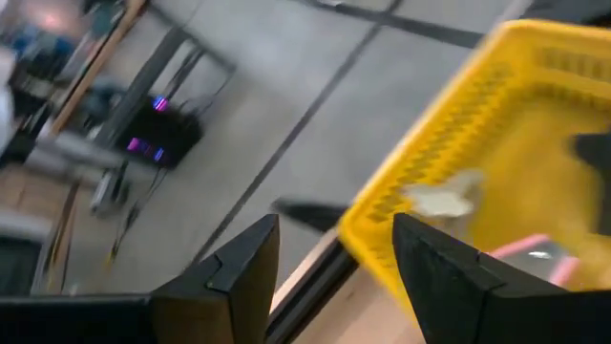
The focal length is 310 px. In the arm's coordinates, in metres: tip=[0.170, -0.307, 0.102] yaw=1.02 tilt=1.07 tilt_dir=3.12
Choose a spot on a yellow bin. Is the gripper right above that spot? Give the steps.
Yellow bin: pixel (496, 125)
Where the gripper would land: (462, 273)
Offset right in the picture ≈ 0.044 m
Offset up in the picture ≈ 0.086 m
Picture right, in the arm's axes = (cos(yaw), sin(yaw)) = (cos(1.02), sin(1.02)) = (0.523, 0.852)
Picture up, in the arm's axes = (-sin(yaw), cos(yaw)) = (-0.852, 0.523)
Move = offset right × picture right + offset up × picture up = 0.044 × (0.523, 0.852) + 0.086 × (-0.852, 0.523) = (-0.050, 0.082) m
Target = tip + move = (0.170, -0.307) + (-0.050, 0.082) = (0.120, -0.225) m
Length of the move = √((-0.050)² + 0.082²) = 0.096 m
Lined up (within 0.02 m)? 0.096 ≥ 0.02, so no
